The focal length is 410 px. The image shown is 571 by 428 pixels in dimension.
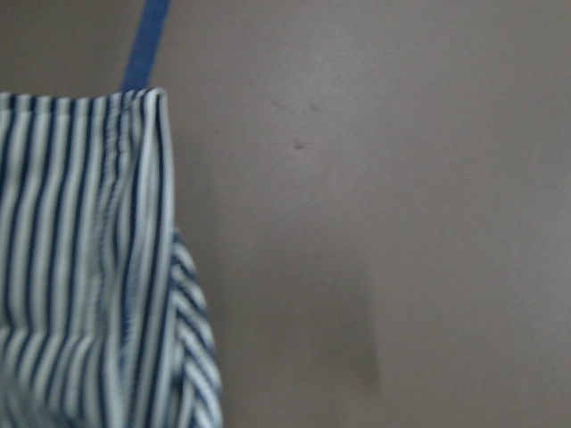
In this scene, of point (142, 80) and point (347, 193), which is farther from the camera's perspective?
point (347, 193)

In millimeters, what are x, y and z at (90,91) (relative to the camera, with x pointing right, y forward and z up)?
(-81, 170, 50)

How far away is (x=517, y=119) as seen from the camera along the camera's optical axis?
0.789 feet

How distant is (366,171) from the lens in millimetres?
202

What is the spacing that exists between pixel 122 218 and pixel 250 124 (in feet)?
0.227

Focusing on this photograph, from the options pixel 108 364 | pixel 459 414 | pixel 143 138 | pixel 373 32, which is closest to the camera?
pixel 108 364

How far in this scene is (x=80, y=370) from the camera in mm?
148

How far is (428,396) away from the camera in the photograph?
189 mm

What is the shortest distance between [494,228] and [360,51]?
118 mm

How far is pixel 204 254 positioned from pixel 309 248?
0.046m

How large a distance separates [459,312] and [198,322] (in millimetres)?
127

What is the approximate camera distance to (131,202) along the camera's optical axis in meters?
0.165

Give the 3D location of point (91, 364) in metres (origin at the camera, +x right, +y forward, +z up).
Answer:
(-0.071, 0.149, -0.055)

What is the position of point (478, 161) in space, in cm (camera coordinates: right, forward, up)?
(10.5, 22.5, 2.8)

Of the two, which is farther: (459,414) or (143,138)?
(459,414)

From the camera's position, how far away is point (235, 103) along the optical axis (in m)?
0.188

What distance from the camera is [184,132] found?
7.00 inches

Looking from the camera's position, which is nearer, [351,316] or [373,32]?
[351,316]

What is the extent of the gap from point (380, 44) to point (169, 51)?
111 mm

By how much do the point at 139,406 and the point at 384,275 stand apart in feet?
0.380

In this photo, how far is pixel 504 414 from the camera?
0.199m

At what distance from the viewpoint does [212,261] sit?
0.171 metres

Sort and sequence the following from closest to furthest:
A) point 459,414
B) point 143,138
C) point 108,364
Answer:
1. point 108,364
2. point 143,138
3. point 459,414
